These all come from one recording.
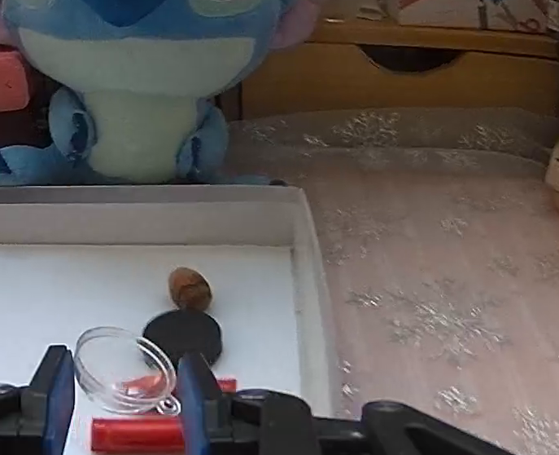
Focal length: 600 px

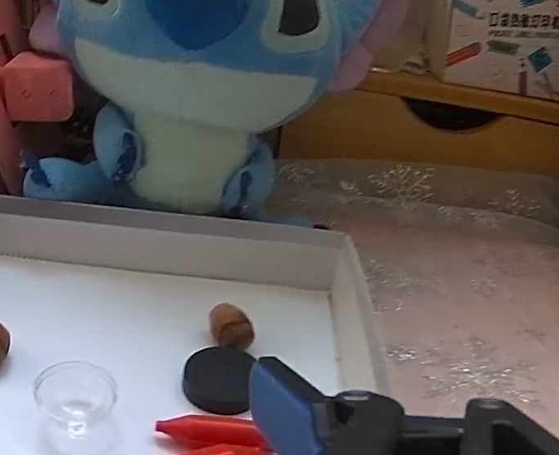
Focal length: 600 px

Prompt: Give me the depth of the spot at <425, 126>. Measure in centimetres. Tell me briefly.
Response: 40.8 cm from the camera.

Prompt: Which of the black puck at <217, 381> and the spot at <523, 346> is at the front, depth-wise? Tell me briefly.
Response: The black puck at <217, 381>, by the look of it.

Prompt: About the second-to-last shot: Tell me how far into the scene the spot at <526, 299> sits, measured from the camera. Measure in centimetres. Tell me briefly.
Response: 28.8 cm.

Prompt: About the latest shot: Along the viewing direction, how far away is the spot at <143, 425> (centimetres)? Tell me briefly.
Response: Roughly 21.5 cm from the viewpoint.

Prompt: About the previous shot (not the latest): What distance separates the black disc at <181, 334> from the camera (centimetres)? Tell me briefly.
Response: It's about 24.8 cm away.

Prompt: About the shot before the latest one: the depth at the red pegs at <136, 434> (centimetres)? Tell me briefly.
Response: 19.8 cm or so.

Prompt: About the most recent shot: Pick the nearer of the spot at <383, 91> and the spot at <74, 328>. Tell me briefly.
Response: Looks like the spot at <74, 328>.

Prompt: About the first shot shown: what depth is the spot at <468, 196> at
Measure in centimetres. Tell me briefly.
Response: Estimated at 36.8 cm.

